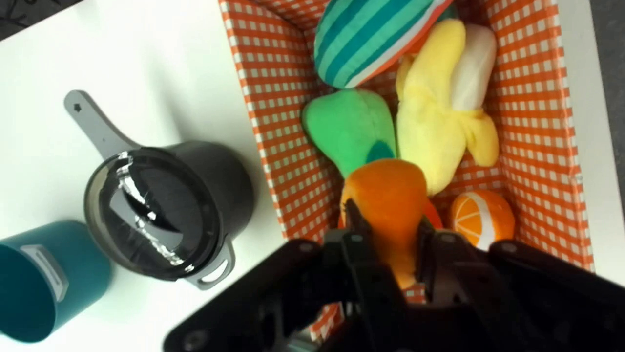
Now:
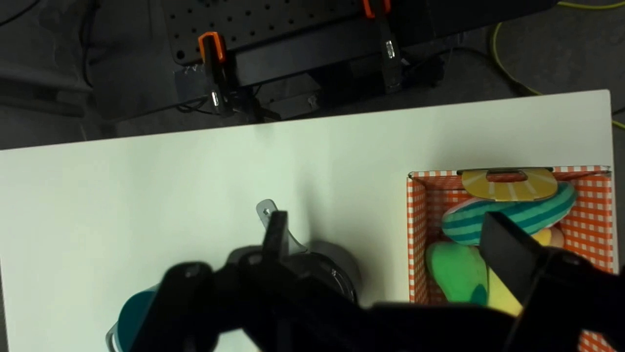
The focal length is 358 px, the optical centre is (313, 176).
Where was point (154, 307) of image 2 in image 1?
on the gripper
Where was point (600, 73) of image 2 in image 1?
out of view
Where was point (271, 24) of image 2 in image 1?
out of view
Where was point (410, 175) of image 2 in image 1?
out of view
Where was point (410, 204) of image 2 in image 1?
[231, 32]
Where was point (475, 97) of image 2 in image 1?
out of view
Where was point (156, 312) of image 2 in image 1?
on the gripper
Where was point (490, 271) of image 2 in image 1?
[397, 117]
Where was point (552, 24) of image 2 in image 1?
out of view
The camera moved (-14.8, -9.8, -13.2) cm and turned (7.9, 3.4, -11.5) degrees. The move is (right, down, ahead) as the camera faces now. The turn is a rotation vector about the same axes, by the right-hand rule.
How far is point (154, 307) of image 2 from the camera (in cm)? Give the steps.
Same point in image 1: it moves with the camera, so can't triangulate
Estimated depth ≈ 9.3 cm
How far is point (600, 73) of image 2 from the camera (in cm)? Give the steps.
Same point in image 1: out of view, so can't triangulate
Estimated depth ≈ 111.1 cm
